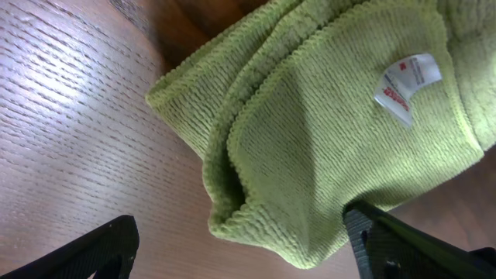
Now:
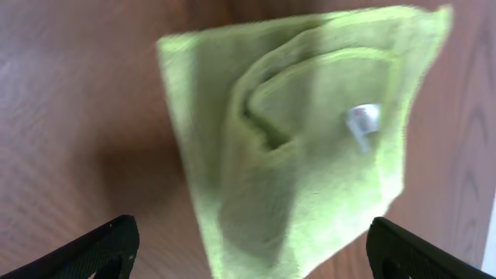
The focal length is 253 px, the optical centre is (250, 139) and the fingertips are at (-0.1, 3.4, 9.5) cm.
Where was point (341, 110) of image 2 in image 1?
[365, 84]
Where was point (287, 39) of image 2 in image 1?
[269, 31]
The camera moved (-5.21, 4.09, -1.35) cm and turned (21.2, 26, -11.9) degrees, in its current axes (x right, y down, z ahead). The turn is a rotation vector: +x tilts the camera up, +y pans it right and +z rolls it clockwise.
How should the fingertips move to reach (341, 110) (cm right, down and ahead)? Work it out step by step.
Match in image 1: (365, 84)
Lens distortion: small
With the camera's turn undone = (365, 84) rotated by (-21.2, -26, 11.9) degrees = (241, 192)
Shift in x = 241 - 341 = -100 px
Pixels from centre = 241 - 250 = -9 px
Depth = (focal length · move right - pixels from centre · move ahead) / shift = (253 · (-5.21) - (-9) · (-1.35)) / (-100) = (-1318.13 - 12.15) / (-100) = -1330.28 / (-100) = 13.3 cm
Right of the camera = (x - centre x) · depth / focal length = (341 - 250) · 13.3 / 253 = 4.8 cm
Down from the camera = (y - centre y) · depth / focal length = (110 - 139) · 13.3 / 253 = -1.5 cm
From the fingertips = (right, down, depth) - fingertips = (4.8, -1.5, 13.3) - (-0.1, 3.4, 9.5) = (4.9, -4.9, 3.8) cm
Between the fingers? no
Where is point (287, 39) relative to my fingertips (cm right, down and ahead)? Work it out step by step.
Match in image 1: (269, 31)
Lens distortion: small
With the camera's turn undone = (269, 31) rotated by (-21.2, -26, 11.9) degrees = (165, 122)
Shift in x = 165 - 287 = -122 px
Pixels from centre = 165 - 250 = -85 px
Depth = (focal length · move right - pixels from centre · move ahead) / shift = (253 · (-5.21) - (-85) · (-1.35)) / (-122) = (-1318.13 - 114.75) / (-122) = -1432.88 / (-122) = 11.7 cm
Right of the camera = (x - centre x) · depth / focal length = (287 - 250) · 11.7 / 253 = 1.7 cm
Down from the camera = (y - centre y) · depth / focal length = (39 - 139) · 11.7 / 253 = -4.6 cm
From the fingertips = (right, down, depth) - fingertips = (1.7, -4.6, 11.7) - (-0.1, 3.4, 9.5) = (1.8, -8.0, 2.2) cm
Between the fingers? no
